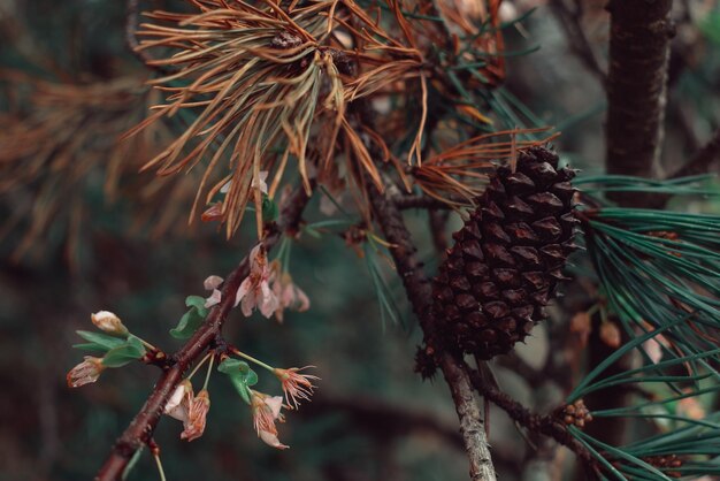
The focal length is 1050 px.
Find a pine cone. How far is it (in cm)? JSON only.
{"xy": [507, 258], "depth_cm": 35.2}
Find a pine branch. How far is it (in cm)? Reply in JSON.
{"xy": [529, 417], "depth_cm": 35.7}
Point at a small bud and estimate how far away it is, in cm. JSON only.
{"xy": [197, 417], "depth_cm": 33.1}
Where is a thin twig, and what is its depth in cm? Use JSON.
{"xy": [192, 349], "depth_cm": 33.8}
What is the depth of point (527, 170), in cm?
35.3
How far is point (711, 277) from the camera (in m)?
0.371
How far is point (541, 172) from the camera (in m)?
0.350
